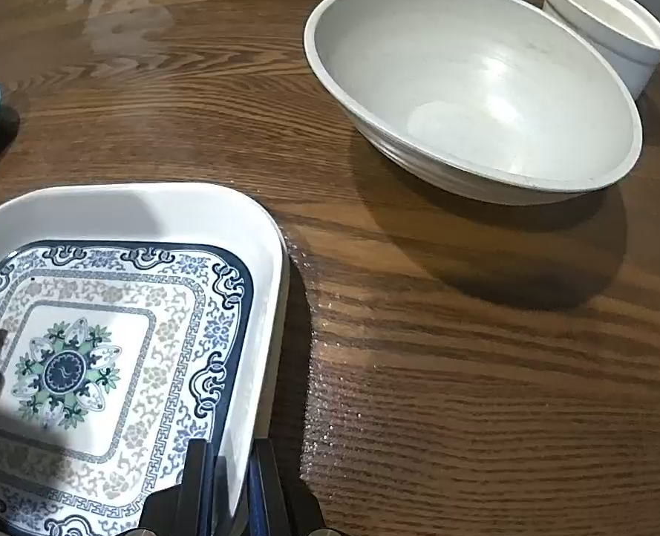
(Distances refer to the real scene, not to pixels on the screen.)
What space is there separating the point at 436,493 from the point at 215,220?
0.402 ft

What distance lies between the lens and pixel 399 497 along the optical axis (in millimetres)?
136

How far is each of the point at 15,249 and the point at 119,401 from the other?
9.4 centimetres

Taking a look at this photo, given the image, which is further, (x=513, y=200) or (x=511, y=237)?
(x=511, y=237)

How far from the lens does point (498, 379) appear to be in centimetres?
15.7

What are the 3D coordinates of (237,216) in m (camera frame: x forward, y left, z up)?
(0.157, 0.032, 0.018)

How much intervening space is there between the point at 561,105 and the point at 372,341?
0.486 ft

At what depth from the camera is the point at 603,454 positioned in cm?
14.4

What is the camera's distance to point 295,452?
142mm

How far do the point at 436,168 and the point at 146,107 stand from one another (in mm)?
167

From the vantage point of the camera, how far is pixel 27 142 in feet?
0.714

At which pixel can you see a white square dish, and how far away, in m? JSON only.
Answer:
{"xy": [120, 206], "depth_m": 0.164}

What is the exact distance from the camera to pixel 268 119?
0.218 m

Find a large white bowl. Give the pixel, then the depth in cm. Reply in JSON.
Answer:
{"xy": [469, 87], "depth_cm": 21.6}

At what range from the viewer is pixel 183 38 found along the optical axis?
0.262 metres

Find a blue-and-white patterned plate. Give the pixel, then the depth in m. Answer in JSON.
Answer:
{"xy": [68, 369], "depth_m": 0.134}

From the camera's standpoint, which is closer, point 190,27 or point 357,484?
point 357,484

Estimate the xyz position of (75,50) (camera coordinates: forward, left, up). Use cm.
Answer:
(26.6, 17.0, 16.5)

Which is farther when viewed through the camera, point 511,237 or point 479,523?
point 511,237

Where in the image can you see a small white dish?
(603, 20)

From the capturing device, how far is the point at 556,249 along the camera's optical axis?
7.34 inches
